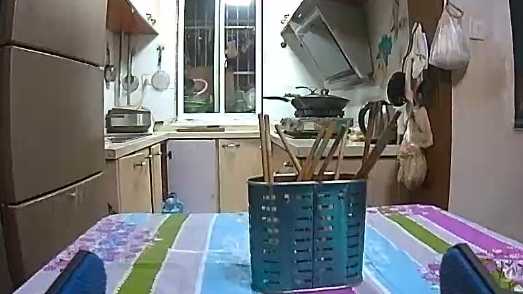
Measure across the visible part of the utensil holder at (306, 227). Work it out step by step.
True span: about 13.3 cm
Edges: (249, 235), (364, 235)
Span in the image = 364 - 249 = 115 px
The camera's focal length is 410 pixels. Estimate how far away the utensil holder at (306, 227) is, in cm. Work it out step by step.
Distance = focal length * true span / span in the image = 410 * 13.3 / 115 = 47.4 cm
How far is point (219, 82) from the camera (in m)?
3.58
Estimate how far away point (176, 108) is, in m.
3.55
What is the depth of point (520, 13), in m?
1.51
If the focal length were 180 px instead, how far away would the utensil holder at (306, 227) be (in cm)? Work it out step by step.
Distance = focal length * true span / span in the image = 180 * 13.3 / 115 = 20.8 cm
